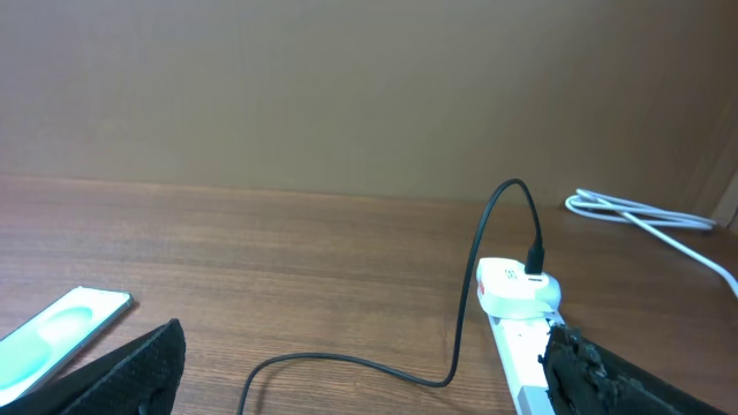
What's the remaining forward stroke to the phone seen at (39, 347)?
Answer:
Looking down the gripper's axis, the fingertips are behind the phone seen at (39, 347) by 16.0 cm.
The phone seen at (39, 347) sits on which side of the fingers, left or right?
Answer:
The phone seen at (39, 347) is positioned to the gripper's left.
